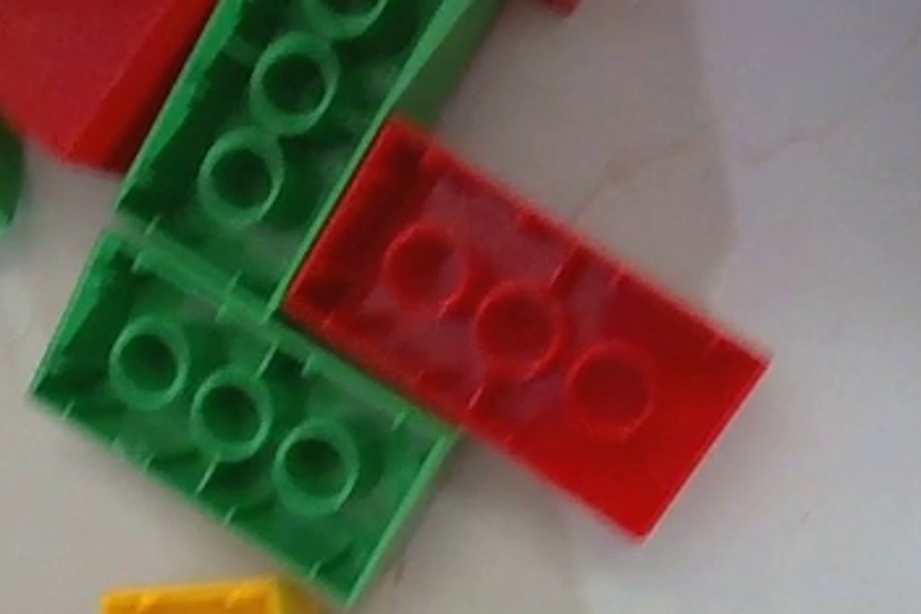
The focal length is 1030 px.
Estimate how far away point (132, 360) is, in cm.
16.5
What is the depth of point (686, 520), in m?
0.166
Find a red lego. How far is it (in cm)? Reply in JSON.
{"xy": [439, 282], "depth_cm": 15.2}
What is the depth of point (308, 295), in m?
0.153
